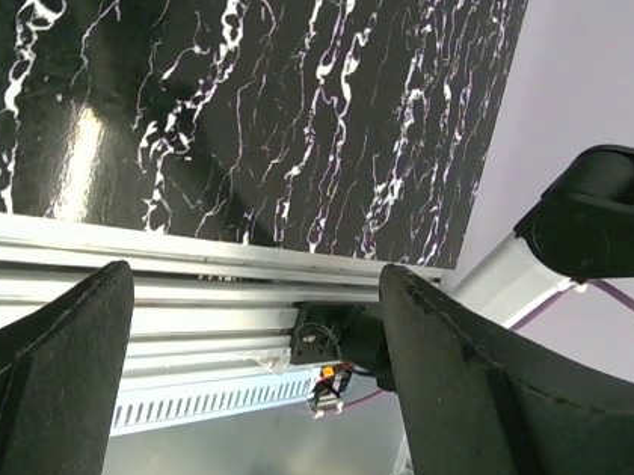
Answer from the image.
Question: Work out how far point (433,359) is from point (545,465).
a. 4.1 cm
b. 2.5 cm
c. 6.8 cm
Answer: a

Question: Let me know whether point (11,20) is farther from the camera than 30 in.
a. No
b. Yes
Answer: a

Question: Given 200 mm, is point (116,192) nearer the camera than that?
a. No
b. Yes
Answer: a

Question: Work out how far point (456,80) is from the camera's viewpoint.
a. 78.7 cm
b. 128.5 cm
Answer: a

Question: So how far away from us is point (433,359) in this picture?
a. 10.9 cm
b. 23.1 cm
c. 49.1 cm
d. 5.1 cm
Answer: a

